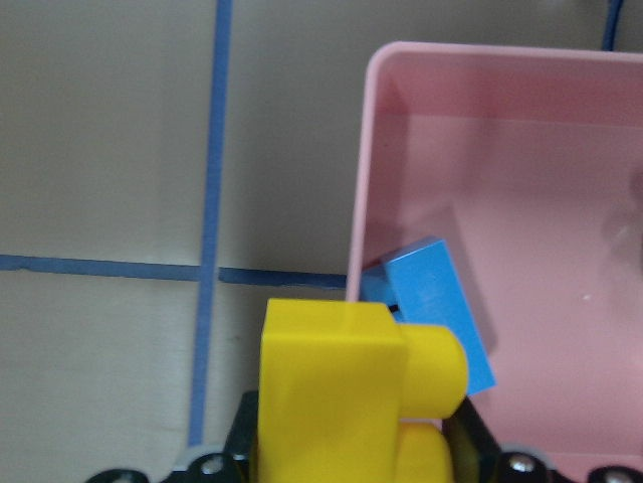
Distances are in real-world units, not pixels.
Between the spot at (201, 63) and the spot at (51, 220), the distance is 0.132 m.
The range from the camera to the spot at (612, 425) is 0.302 m.
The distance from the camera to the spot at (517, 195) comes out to 0.287 m.
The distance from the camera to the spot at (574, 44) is 0.283 m.
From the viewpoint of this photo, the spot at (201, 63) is 0.278 m away.
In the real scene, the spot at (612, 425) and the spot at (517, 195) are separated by 0.163 m, point to point.
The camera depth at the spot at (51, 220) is 0.283 m.
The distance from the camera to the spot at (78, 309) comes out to 0.288 m.
